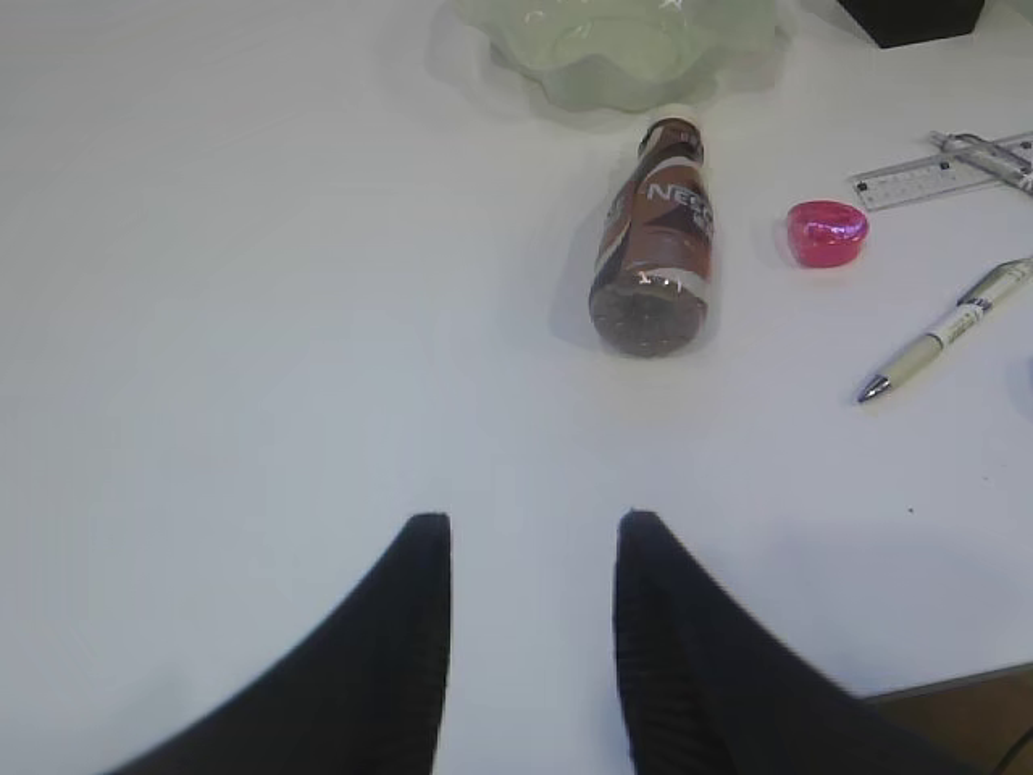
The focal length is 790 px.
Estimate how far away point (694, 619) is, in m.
0.087
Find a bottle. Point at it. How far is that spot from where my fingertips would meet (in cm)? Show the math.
Where the fingertips would meet: at (532, 570), depth: about 12.0 cm
Bottle: at (654, 244), depth: about 38.0 cm
Ahead = object depth - fingertip depth = 38.0 - 12.0 = 26.0 cm
Right of the fingertips: about 6.3 cm
Down from the fingertips: about -8.8 cm
Distance = sqrt(ahead^2 + right^2 + down^2) = sqrt(26.0^2 + 6.3^2 + (-8.8)^2) = 28.2 cm
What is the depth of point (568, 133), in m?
0.524
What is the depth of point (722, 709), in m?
0.070
